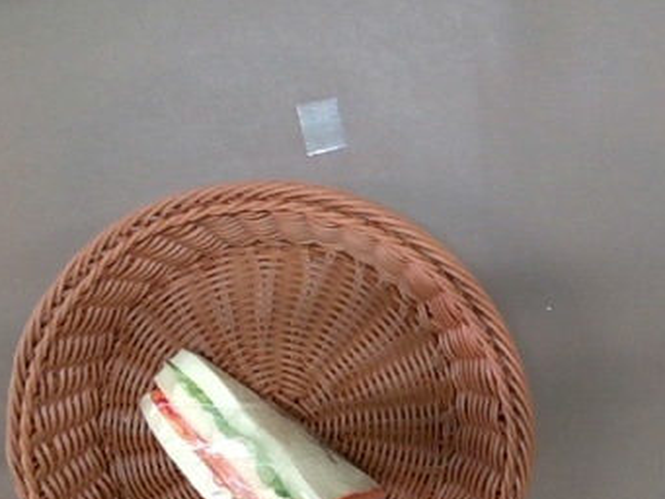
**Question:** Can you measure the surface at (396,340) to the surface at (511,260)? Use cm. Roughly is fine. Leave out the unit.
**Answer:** 9

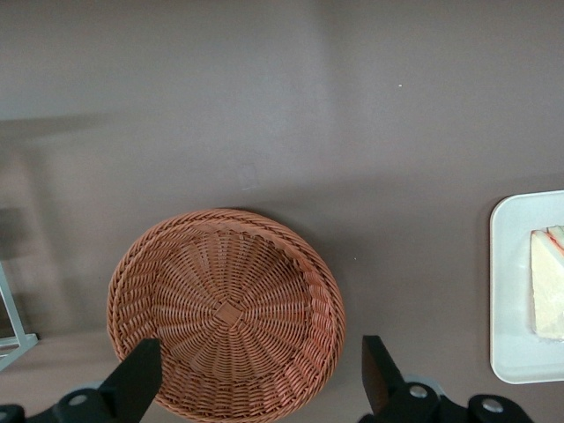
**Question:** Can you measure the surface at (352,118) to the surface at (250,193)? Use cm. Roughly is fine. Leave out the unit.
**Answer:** 16

